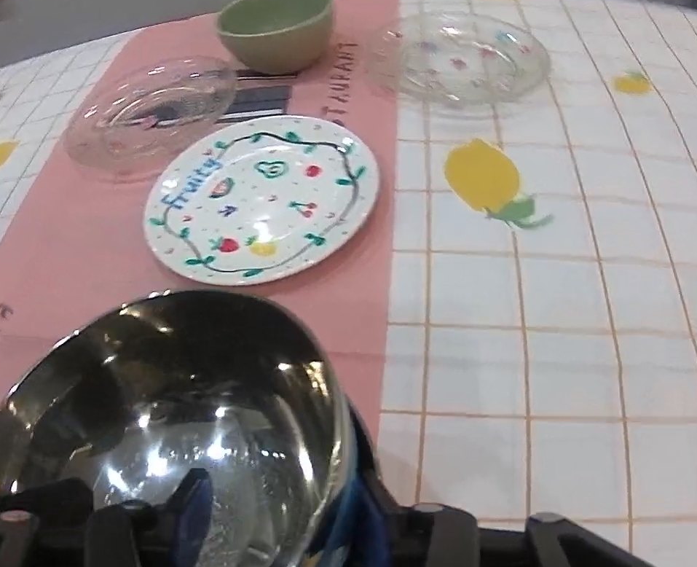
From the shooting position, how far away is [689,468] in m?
0.213

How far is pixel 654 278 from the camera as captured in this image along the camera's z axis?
279 millimetres

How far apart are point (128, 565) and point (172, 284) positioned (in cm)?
25.8

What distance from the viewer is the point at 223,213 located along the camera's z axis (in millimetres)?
333

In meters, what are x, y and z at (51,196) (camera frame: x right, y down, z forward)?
(-0.232, -0.076, 0.386)

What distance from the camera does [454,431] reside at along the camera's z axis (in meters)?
0.240

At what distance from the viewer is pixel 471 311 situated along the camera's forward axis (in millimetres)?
279

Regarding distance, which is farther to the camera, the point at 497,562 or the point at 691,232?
the point at 691,232

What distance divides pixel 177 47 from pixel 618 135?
42.1 cm

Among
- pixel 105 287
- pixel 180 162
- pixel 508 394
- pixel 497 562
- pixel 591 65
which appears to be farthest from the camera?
pixel 591 65

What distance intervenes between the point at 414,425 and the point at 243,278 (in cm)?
12.0

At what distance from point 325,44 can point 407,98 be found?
8.6cm

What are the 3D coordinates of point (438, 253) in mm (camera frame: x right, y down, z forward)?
(51, -17, 304)

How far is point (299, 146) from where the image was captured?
36.4cm

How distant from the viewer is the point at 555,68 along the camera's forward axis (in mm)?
409

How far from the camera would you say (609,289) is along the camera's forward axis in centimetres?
27.8

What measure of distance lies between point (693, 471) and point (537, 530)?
0.192 metres

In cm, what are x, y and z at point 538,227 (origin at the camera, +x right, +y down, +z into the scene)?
(11.2, -3.5, 30.9)

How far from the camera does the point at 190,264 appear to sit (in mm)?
305

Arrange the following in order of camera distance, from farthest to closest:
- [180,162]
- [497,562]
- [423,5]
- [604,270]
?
1. [423,5]
2. [180,162]
3. [604,270]
4. [497,562]

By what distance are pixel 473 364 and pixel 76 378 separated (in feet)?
0.591

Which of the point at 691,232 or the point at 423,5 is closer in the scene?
the point at 691,232

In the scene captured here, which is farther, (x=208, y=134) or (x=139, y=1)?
(x=139, y=1)
